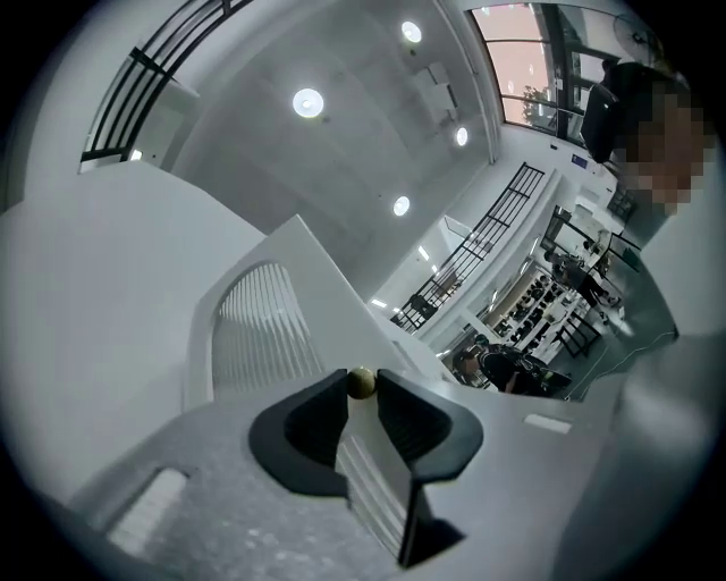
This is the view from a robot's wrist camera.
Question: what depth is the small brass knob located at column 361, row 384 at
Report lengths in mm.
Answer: Close to 101 millimeters.

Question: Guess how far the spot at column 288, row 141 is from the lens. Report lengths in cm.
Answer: Estimated at 298.4 centimeters.

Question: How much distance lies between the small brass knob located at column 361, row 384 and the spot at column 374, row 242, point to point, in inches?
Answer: My estimate is 232.7 inches.

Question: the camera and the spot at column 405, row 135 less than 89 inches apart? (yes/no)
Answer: No.

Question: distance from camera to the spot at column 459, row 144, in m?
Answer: 4.287 meters or so.

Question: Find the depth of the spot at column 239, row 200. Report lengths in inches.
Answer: Somewhere near 129.1 inches.

